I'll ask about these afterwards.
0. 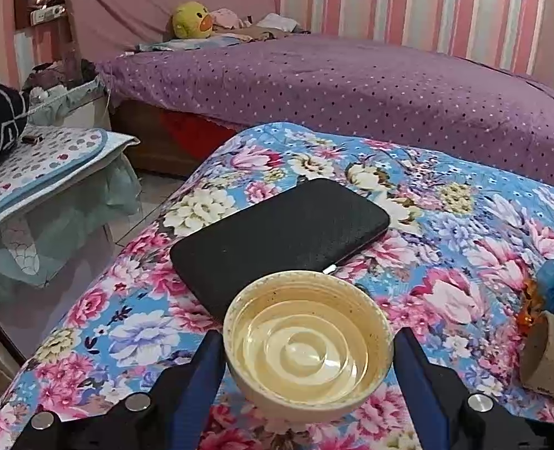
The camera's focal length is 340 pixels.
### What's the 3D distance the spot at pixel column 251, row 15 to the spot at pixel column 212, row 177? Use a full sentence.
From the spot at pixel column 251, row 15 to the spot at pixel column 212, row 177 it is 244.9 cm.

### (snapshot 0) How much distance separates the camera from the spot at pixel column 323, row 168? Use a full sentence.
Along the camera's viewing axis, the spot at pixel column 323, row 168 is 32.9 cm out.

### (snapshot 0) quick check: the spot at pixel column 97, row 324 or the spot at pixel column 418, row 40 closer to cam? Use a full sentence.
For the spot at pixel column 97, row 324 versus the spot at pixel column 418, row 40, closer to the camera is the spot at pixel column 97, row 324.

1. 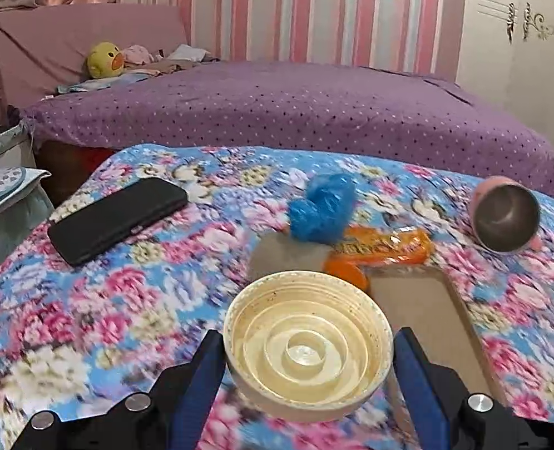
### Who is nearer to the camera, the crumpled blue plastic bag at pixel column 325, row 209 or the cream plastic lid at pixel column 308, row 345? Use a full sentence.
Of the two, the crumpled blue plastic bag at pixel column 325, row 209 and the cream plastic lid at pixel column 308, row 345, the one nearest the camera is the cream plastic lid.

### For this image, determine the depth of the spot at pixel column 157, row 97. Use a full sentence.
The camera is separated from the spot at pixel column 157, row 97 by 111.0 cm.

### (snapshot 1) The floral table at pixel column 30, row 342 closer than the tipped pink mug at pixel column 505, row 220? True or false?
true

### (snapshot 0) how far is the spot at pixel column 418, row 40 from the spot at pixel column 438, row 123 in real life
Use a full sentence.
distance from the spot at pixel column 438, row 123 to the spot at pixel column 418, row 40 is roughly 203.0 cm

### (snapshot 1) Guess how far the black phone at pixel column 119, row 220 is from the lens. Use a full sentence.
The black phone at pixel column 119, row 220 appears at a camera distance of 32.5 cm.

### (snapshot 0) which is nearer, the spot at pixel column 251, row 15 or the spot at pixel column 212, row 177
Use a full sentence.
Of the spot at pixel column 251, row 15 and the spot at pixel column 212, row 177, the one in front from the camera's view is the spot at pixel column 212, row 177.

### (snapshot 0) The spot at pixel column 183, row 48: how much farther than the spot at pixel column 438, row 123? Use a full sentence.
Depth-wise, the spot at pixel column 183, row 48 exceeds the spot at pixel column 438, row 123 by 54.1 cm.

